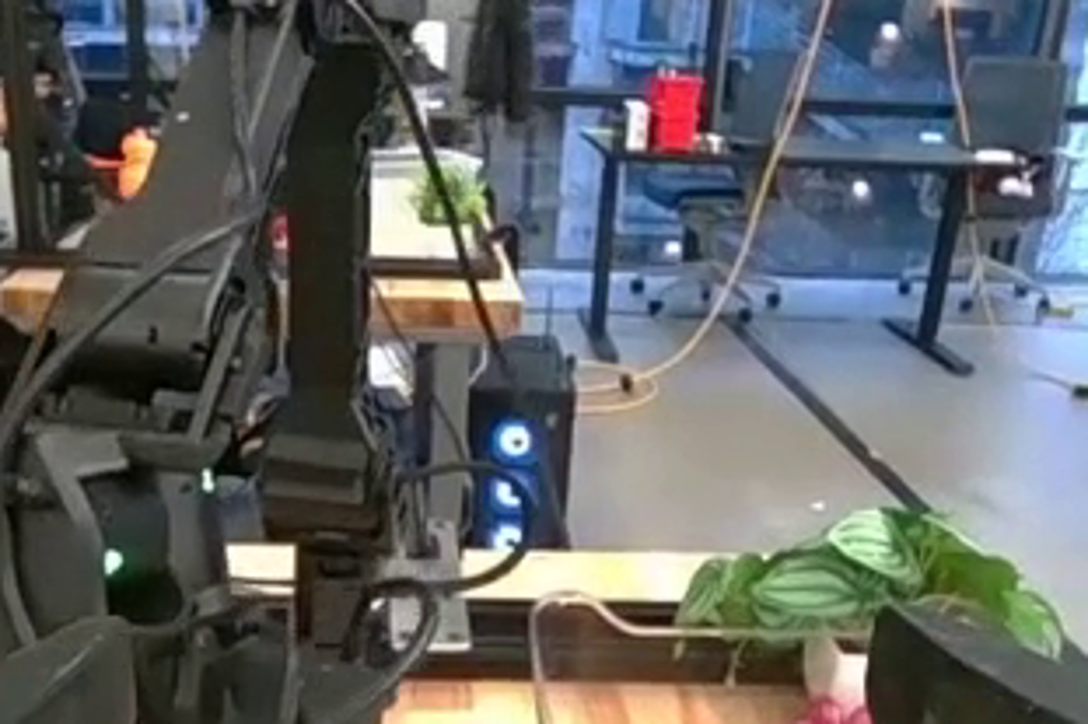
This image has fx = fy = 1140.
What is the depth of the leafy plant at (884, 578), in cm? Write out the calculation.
Actual span ~ 18.7 cm
Endpoints: (699, 572), (1028, 584)
Apparent span = sqrt((1028 - 699)**2 + (584 - 572)**2) = 329 px
Distance = focal length * actual span / apparent span = 1140 * 18.7 / 329 = 64.8 cm
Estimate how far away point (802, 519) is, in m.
3.05
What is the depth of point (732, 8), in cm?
414.6
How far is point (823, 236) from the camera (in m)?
4.59
